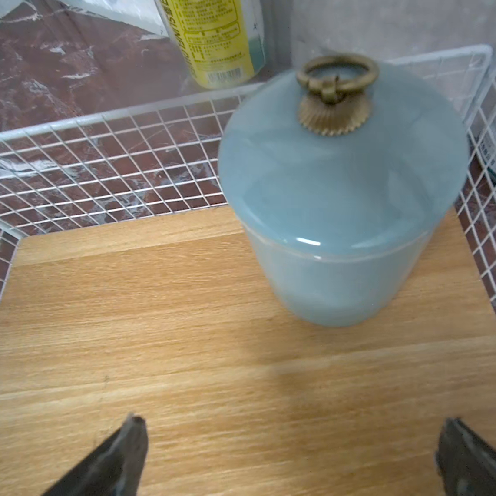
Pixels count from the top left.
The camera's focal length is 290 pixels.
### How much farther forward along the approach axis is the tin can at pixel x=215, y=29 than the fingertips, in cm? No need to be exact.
roughly 21 cm

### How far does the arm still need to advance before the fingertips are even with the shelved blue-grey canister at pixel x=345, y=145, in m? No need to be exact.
roughly 0.03 m

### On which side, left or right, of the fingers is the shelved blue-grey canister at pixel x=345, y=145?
right

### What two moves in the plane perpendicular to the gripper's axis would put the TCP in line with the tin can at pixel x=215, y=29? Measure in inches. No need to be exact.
2 in to the left, 5 in up

